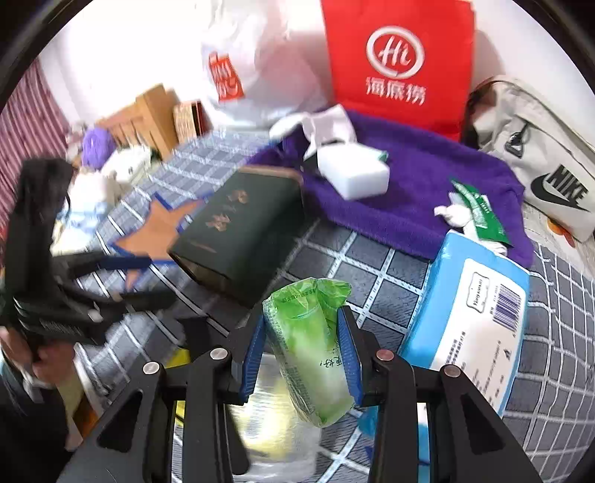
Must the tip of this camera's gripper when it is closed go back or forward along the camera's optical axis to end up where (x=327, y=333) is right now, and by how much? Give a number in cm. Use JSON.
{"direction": "back", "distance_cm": 1.8}

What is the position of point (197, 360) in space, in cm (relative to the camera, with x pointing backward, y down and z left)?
(-7.0, 3.9, 3.8)

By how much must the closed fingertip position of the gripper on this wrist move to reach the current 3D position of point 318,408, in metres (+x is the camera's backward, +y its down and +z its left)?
(0.032, 0.043, -0.007)

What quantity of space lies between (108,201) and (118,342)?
0.88m

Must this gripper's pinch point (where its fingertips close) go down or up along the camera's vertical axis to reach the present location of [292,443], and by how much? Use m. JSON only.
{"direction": "down", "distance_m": 0.091}

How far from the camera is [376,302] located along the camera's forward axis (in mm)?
188

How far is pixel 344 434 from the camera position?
128mm

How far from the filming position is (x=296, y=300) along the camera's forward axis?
0.383 ft

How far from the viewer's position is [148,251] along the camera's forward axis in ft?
0.84

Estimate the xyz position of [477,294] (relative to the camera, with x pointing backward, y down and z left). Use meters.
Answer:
(-0.119, 0.027, -0.117)

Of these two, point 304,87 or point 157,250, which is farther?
point 304,87

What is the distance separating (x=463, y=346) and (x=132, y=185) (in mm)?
1256

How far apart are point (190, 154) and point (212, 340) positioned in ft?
1.20

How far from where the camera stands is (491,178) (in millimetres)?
235

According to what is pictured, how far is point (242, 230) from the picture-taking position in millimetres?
170

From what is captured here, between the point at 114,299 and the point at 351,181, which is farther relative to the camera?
the point at 351,181

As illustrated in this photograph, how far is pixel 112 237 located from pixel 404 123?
1.673 feet

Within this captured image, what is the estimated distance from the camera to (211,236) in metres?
0.17

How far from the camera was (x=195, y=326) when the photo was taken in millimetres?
172

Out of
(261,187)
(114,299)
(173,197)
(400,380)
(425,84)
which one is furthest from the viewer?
(173,197)

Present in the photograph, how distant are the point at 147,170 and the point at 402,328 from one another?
1.21 m

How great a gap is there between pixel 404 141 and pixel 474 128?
0.428ft

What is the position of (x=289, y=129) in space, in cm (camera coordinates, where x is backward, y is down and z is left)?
(-27.7, -16.7, 1.7)

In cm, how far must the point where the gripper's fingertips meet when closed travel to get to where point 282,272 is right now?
9.2

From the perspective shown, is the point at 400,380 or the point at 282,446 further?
the point at 282,446

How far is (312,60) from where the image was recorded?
31.6 centimetres

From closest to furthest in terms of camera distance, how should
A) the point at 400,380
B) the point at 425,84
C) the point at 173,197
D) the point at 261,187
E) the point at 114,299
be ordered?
the point at 400,380 < the point at 114,299 < the point at 261,187 < the point at 425,84 < the point at 173,197
